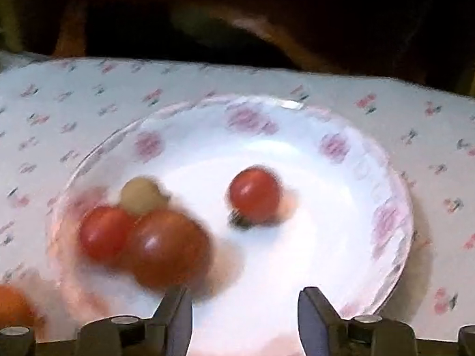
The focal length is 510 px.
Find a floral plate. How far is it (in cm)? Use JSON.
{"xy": [390, 241], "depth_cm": 24.0}
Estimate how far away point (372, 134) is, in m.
0.33
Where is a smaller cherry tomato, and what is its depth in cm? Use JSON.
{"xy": [106, 234], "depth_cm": 24.3}
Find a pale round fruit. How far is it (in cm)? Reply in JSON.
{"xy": [142, 194], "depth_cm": 26.9}
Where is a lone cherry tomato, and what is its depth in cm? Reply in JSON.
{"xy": [254, 194], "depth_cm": 26.6}
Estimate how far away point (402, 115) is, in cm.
34.2
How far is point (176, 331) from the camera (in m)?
0.11
